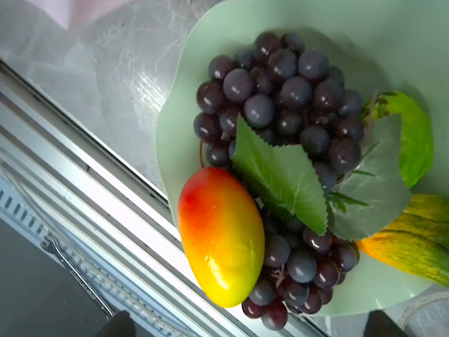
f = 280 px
[request] After turning this image a quarter turn clockwise, is the green oblong fruit at (393, 103) below or above the mango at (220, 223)?
[A] above [B] below
[reply] B
[request] With a barrier placed midway between the mango and the green oblong fruit at (393, 103), which side of it in the image, left or right, would the arm reach to grab the green oblong fruit at (393, 103)?
[A] right [B] left
[reply] A
[request] Which vertical rule-of-thirds line is the pale green plate at (396, 29) nearer to: left or right?
[A] right [B] left
[reply] A
